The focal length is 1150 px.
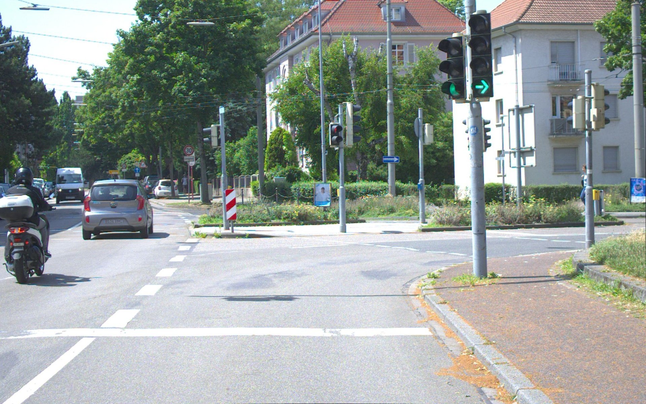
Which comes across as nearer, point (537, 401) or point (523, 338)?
point (537, 401)

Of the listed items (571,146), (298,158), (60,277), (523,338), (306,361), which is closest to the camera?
(306,361)

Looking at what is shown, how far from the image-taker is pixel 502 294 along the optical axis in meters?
13.3

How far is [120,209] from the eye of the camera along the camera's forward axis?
27774mm

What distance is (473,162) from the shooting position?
71.1 meters

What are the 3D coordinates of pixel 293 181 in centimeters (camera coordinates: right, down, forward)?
(-150, -89, 6345)

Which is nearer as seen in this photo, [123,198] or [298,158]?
[123,198]

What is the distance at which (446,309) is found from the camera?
40.6ft

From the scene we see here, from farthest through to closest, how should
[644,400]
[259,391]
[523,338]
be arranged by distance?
[523,338]
[259,391]
[644,400]

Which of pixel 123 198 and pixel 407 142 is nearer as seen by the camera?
pixel 123 198

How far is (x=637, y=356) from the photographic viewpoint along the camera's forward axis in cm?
888

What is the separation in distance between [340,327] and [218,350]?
5.84ft

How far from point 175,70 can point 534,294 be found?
167ft

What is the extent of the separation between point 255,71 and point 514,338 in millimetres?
56407

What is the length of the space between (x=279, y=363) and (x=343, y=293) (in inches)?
203

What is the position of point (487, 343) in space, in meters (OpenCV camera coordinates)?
(1.42, 1.23, 9.82)

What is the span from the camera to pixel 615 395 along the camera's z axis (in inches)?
292

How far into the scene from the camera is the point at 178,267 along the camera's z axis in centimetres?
1839

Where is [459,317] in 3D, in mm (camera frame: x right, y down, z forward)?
(1382, 1182, 11490)

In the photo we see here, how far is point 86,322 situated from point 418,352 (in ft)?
12.6

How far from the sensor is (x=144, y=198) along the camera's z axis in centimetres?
2799

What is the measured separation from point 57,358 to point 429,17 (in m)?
72.1

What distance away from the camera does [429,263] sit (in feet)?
62.7
